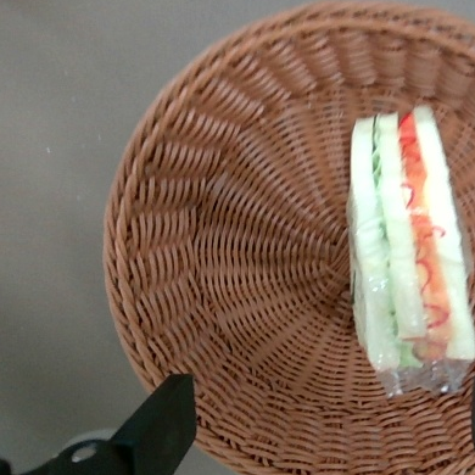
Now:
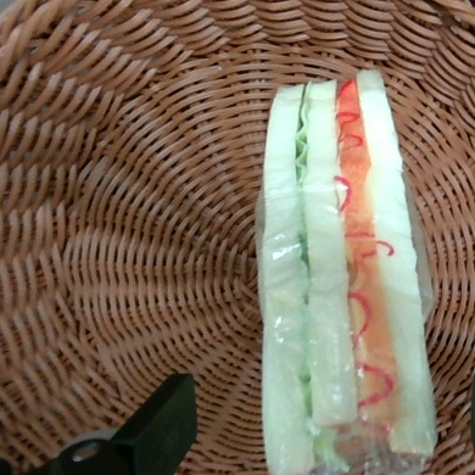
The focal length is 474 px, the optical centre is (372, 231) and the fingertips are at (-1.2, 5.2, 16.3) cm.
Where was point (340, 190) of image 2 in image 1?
[406, 193]
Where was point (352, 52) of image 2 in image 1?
[407, 91]
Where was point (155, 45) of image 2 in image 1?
[266, 92]
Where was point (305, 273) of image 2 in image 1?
[386, 247]
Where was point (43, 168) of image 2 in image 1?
[186, 181]
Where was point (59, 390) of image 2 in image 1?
[192, 343]
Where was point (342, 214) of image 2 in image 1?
[409, 209]
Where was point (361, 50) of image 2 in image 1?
[414, 90]
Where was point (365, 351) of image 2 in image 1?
[429, 295]
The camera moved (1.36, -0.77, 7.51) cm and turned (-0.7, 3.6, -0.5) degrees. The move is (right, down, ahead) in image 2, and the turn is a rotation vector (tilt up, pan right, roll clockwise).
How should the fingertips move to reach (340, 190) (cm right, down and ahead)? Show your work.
In image 1: (406, 193)
Lens distortion: small
Corrected for the turn = (406, 193) rotated by (0.7, -3.6, 0.5) degrees = (377, 187)
Disparity in x = 377 − 340 = 37 px
Pixels from centre = 377 − 372 = 5 px
Depth = (focal length × move right − pixels from centre × move ahead) ÷ disparity = (474 × 1.36 − 5 × 7.51) ÷ 37 = (644.64 − 37.55) ÷ 37 = 607.09 ÷ 37 = 16.4 cm
Right of the camera = (x − centre x) × depth ÷ focal length = (340 − 372) × 16.4 ÷ 474 = -1.1 cm
Down from the camera = (y − centre y) × depth ÷ focal length = (190 − 231) × 16.4 ÷ 474 = -1.4 cm
Offset = (right, down, depth) − fingertips = (-1.1, -1.4, 16.4) − (-1.2, 5.2, 16.3) = (0.1, -6.6, 0.1) cm
Between the fingers? no
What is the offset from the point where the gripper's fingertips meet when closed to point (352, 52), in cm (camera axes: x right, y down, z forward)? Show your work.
In image 1: (407, 91)
Lens distortion: small
Corrected for the turn = (407, 91) rotated by (0.7, -3.6, 0.5) degrees = (378, 85)
Disparity in y = 85 − 52 = 33 px
Pixels from centre = 85 − 231 = -146 px
Depth = (focal length × move down − pixels from centre × move ahead) ÷ disparity = (474 × (-0.77) − (-146) × 7.51) ÷ 33 = (-364.98 − (-1096.46)) ÷ 33 = 731.48 ÷ 33 = 22.2 cm
Right of the camera = (x − centre x) × depth ÷ focal length = (352 − 372) × 22.2 ÷ 474 = -0.9 cm
Down from the camera = (y − centre y) × depth ÷ focal length = (52 − 231) × 22.2 ÷ 474 = -8.4 cm
Offset = (right, down, depth) − fingertips = (-0.9, -8.4, 22.2) − (-1.2, 5.2, 16.3) = (0.3, -13.6, 5.9) cm
Between the fingers? no
